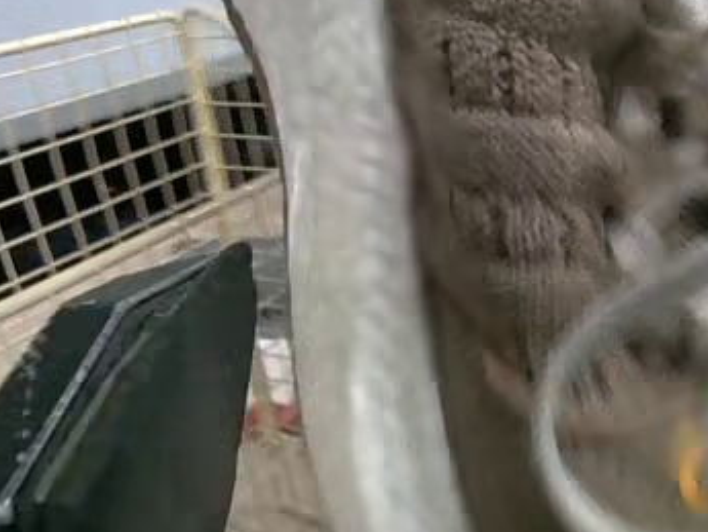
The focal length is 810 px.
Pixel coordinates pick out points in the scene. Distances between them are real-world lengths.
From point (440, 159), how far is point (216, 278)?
0.095 feet

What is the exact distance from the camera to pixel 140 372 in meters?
0.071

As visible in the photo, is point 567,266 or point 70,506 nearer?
point 70,506

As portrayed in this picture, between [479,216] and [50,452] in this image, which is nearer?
[50,452]

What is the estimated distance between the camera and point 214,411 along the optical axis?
0.087 metres

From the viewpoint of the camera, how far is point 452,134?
9.3 centimetres

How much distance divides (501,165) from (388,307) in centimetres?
2.2

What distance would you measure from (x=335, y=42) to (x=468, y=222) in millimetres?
28

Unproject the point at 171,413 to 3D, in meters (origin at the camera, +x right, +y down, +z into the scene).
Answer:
(-0.016, 0.013, 0.076)

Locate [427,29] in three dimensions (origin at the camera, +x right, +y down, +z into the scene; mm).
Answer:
(9, -28, 93)

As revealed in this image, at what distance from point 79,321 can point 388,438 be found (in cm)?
3.8

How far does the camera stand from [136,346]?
0.073 metres

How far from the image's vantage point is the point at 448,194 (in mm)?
95

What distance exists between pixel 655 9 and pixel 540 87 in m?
0.021

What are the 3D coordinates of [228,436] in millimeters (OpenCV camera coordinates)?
(-13, 18, 92)

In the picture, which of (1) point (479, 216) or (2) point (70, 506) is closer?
(2) point (70, 506)

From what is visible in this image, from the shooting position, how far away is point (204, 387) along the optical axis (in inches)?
3.34

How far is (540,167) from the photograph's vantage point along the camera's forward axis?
0.090 m

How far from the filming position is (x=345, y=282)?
99 mm

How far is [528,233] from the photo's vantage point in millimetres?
91
